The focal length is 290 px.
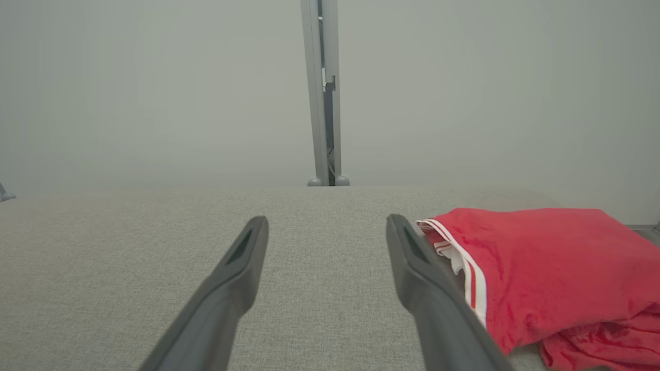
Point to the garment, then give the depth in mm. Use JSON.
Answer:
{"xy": [544, 264], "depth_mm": 246}

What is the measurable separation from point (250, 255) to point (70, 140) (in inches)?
38.95

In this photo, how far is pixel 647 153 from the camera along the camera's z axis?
2.379ft

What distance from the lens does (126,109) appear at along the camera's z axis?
2.424 feet

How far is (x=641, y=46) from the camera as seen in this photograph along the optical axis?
24.36 inches

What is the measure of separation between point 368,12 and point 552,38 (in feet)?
1.301

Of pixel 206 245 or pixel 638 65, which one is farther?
pixel 638 65

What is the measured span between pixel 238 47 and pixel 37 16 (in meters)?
0.469

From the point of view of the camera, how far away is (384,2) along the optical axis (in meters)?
0.626

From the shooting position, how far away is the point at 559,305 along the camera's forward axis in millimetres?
220

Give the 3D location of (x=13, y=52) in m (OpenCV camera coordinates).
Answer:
(-0.773, -0.327, 0.673)

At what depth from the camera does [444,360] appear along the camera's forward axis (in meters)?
0.063

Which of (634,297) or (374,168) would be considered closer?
(634,297)

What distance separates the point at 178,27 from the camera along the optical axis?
65.6 centimetres

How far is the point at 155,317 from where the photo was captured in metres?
0.267

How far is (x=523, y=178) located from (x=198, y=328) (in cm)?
90.1

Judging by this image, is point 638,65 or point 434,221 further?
point 638,65

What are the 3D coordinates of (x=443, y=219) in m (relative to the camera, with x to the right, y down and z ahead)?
(0.126, 0.039, 0.331)
